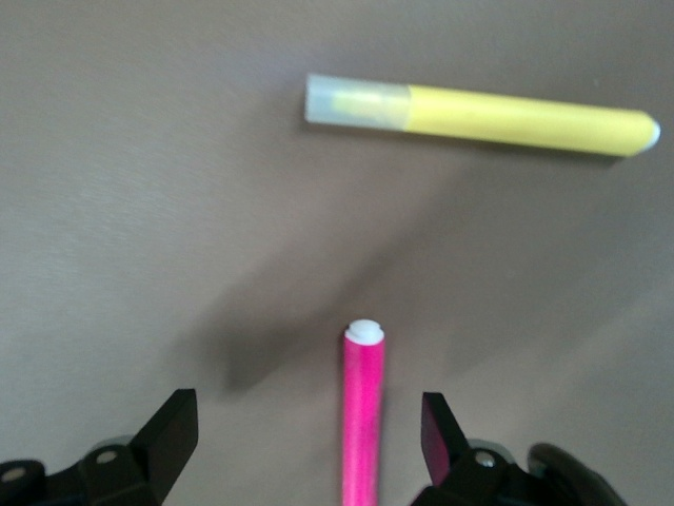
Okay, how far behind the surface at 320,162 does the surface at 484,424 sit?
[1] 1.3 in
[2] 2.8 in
1
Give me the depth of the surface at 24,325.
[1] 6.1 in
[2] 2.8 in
1
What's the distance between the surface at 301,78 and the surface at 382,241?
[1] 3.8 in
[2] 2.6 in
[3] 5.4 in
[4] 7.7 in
2
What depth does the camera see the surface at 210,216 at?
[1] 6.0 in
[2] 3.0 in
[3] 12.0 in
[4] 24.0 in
1
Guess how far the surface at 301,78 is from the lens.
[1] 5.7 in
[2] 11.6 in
1
